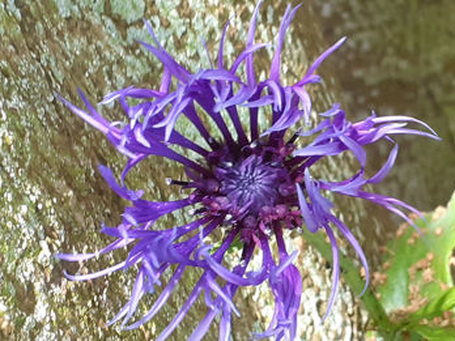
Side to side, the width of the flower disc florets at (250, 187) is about 2 cm.
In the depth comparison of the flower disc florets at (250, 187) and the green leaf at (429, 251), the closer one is the flower disc florets.
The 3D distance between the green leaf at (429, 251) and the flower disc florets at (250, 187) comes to 6 cm.
